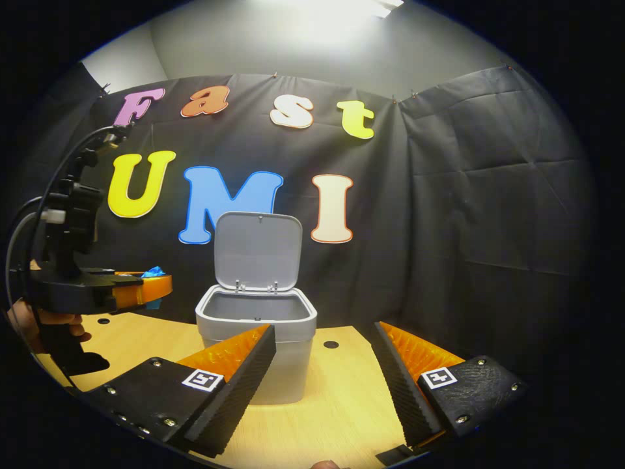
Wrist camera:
the point at (380, 152) distance to camera (inches):
33.9
range to the point at (385, 90) (inches):
35.3
the point at (232, 224) observed depth (inches):
16.9
camera range to the point at (398, 216) (inches):
33.8
